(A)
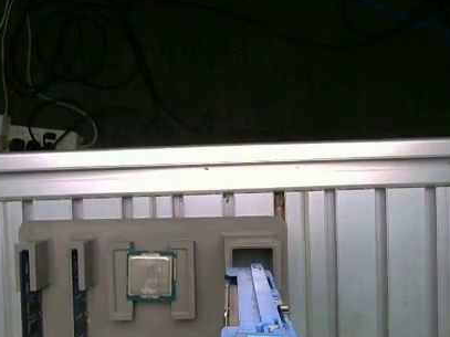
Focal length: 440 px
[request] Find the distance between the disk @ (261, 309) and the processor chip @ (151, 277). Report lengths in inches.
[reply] Roughly 7in in a straight line.
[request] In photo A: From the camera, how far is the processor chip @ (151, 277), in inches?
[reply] 13in from the camera.
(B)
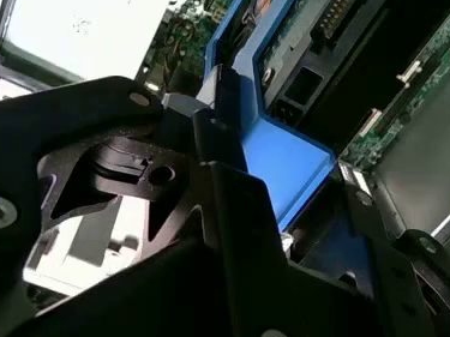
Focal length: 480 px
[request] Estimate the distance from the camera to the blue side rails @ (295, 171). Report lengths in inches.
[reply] It's roughly 5in from the lens.
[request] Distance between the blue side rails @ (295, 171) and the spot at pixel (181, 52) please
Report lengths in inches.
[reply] Looks like 12in.
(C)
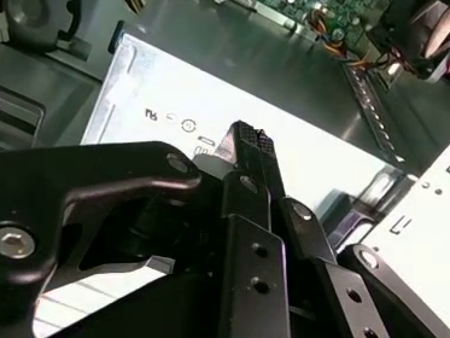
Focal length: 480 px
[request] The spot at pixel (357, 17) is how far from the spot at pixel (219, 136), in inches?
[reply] It comes to 6in.
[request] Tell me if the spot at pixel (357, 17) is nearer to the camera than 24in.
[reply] Yep
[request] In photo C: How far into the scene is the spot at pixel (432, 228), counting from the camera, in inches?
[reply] 17in, roughly.
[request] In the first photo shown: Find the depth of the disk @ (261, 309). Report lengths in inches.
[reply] Looks like 7in.
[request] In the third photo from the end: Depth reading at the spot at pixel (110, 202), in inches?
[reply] The depth is 14in.
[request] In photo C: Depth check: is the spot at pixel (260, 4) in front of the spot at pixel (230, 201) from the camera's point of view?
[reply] Nope
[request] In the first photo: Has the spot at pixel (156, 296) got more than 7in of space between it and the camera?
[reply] Yep
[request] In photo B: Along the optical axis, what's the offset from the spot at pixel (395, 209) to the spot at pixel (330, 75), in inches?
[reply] Depth difference is -12in.
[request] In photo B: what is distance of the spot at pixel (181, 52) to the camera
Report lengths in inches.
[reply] Roughly 16in from the viewpoint.
